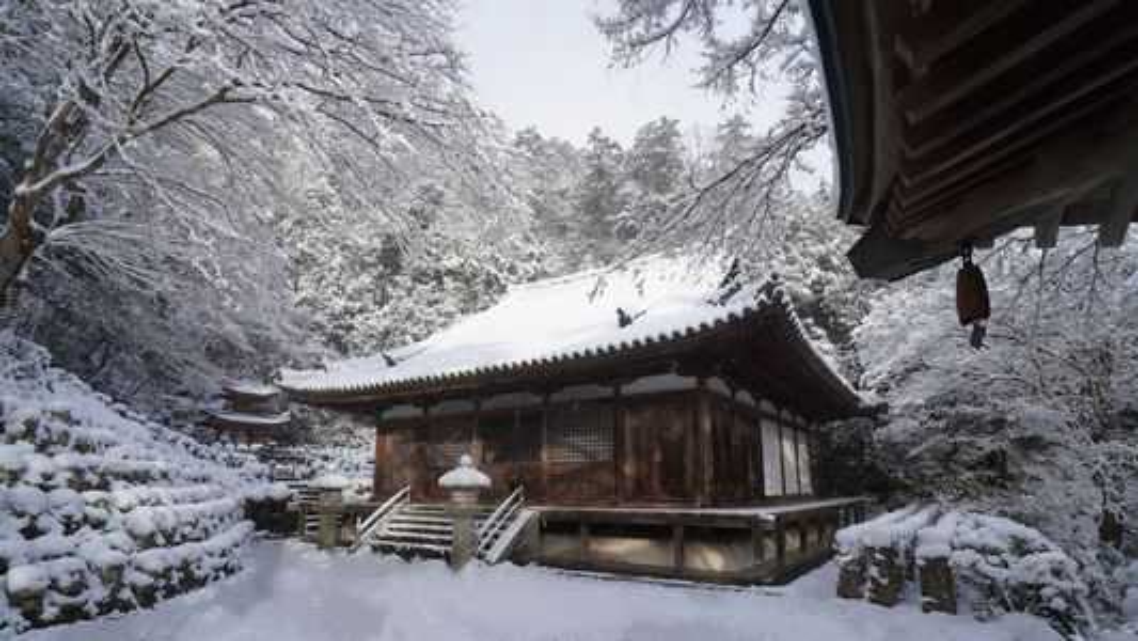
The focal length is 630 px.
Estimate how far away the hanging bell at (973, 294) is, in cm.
294.9
